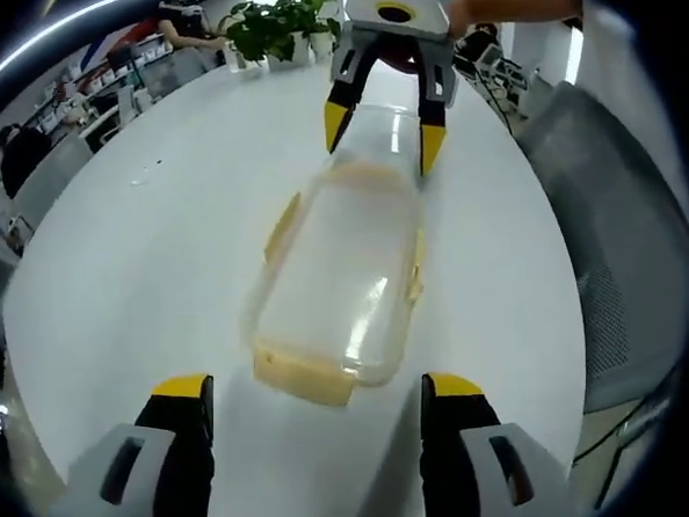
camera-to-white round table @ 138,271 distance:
18.7 cm
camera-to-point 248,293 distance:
17.3 cm
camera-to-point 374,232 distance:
20.0 cm
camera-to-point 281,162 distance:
26.5 cm
